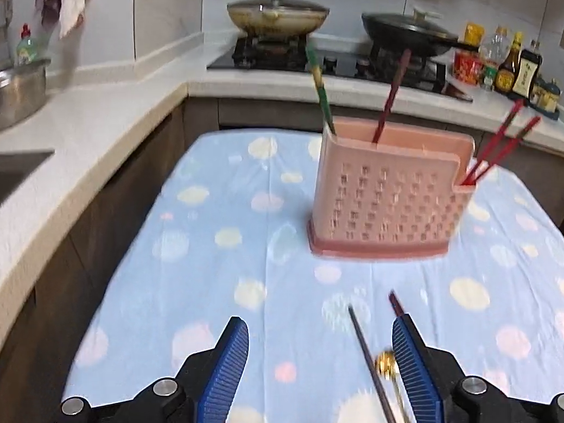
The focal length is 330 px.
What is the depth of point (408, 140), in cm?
36.4
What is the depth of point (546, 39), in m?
1.018
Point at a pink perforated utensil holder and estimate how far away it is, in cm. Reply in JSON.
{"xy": [391, 199], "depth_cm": 34.3}
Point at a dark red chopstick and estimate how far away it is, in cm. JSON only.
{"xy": [406, 54], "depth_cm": 32.3}
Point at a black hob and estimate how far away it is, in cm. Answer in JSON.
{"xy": [252, 54], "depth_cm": 87.7}
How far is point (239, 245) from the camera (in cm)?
38.0
